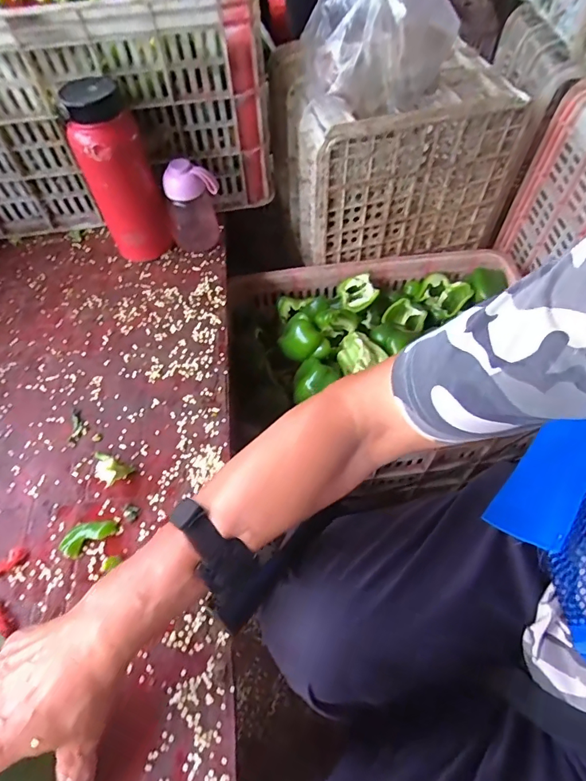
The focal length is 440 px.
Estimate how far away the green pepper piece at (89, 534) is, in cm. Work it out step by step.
Endpoints: (61, 553), (115, 520)
Actual span ≈ 6.7 cm
Span in pixels = sqrt((115 - 61)^2 + (553 - 520)^2) = 63 px
Distance from the camera = focal length * actual span / span in pixels = 440 * 6.7 / 63 = 46.8 cm
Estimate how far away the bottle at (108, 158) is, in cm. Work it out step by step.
Endpoints: (79, 78), (152, 260)
Actual span ≈ 27.7 cm
Span in pixels = sqrt((152 - 79)^2 + (260 - 78)^2) = 196 px
Distance from the camera = focal length * actual span / span in pixels = 440 * 27.7 / 196 = 62.2 cm
